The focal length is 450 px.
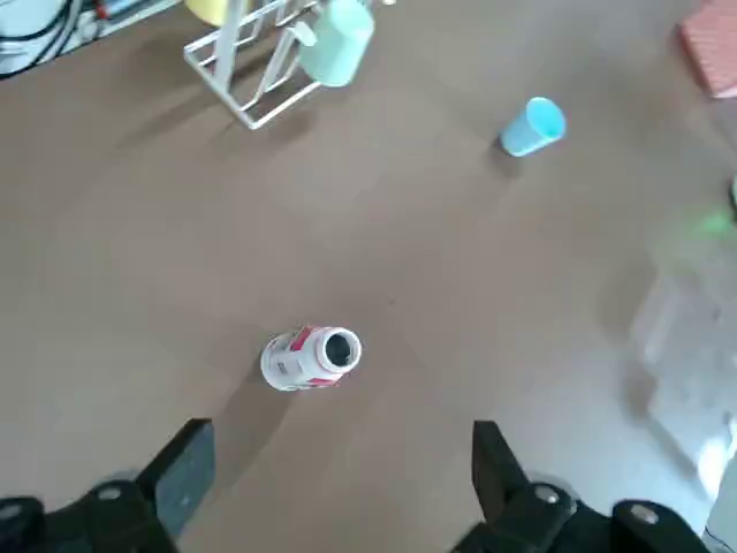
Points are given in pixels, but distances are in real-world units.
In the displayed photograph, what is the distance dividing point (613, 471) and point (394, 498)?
0.402 meters

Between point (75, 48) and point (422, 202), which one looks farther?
point (422, 202)

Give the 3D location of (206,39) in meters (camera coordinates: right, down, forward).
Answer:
(-0.218, -0.323, 0.589)

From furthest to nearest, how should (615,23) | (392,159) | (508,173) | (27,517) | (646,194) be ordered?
1. (615,23)
2. (646,194)
3. (508,173)
4. (392,159)
5. (27,517)

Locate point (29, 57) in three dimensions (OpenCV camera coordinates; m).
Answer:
(-0.386, -0.256, 0.503)

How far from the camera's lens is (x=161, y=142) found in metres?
0.547

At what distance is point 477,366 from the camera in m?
0.664

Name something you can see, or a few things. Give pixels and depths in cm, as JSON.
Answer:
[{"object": "bottle", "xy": [310, 356], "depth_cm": 39.5}]

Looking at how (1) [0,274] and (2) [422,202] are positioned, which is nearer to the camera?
(1) [0,274]

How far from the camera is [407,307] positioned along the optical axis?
63.8 centimetres

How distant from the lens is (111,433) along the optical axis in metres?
0.460

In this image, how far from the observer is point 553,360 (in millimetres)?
727

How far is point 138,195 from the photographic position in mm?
523

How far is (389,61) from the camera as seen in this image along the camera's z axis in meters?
0.726

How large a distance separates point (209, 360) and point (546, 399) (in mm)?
510

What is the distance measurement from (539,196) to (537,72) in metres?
0.273

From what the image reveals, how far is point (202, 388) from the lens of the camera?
19.89 inches

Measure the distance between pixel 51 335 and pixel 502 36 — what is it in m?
0.885
